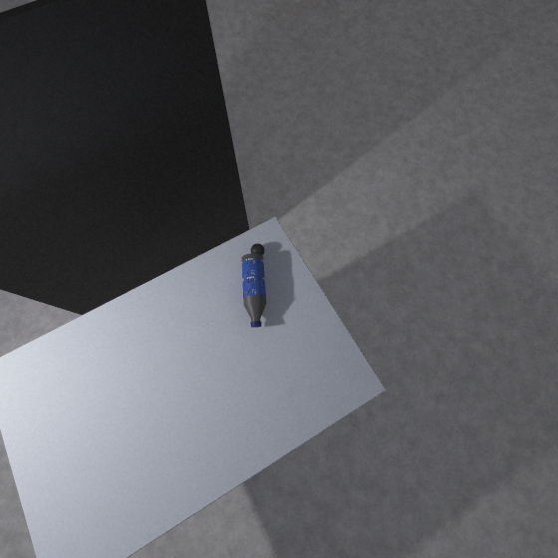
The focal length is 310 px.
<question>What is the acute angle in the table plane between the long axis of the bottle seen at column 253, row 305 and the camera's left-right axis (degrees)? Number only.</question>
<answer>86</answer>
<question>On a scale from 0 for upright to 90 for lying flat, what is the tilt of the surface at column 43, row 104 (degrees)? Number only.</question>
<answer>0</answer>
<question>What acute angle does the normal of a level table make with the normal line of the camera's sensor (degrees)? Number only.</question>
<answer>17</answer>
